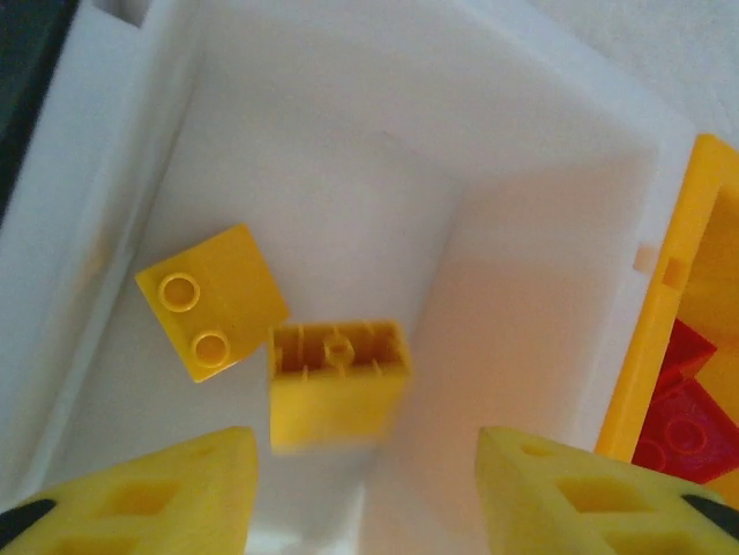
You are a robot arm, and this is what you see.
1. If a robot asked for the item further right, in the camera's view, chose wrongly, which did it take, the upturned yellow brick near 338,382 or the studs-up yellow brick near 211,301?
the studs-up yellow brick
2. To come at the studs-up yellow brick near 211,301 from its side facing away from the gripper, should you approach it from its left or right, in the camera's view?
left
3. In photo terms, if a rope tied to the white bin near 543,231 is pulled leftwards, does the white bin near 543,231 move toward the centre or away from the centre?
toward the centre
